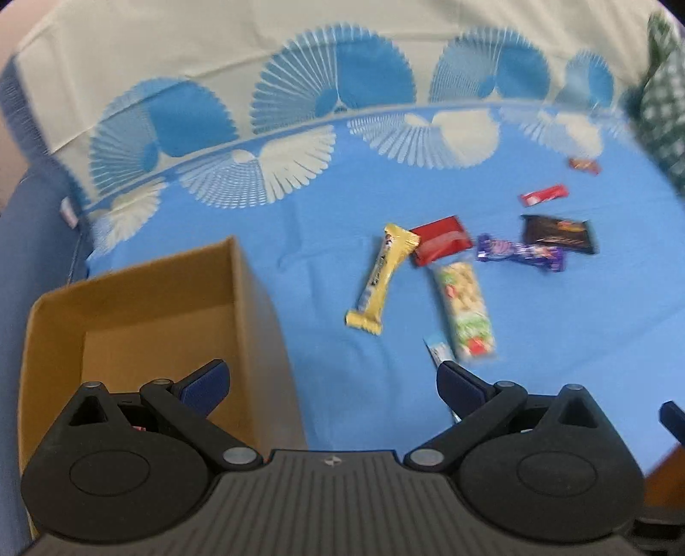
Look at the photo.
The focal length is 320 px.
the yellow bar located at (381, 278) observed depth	0.329 m
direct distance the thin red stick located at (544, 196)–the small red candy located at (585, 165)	0.163 m
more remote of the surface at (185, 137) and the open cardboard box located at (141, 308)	the surface at (185, 137)
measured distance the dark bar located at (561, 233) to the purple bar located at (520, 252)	0.087 m
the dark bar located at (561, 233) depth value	0.348 m
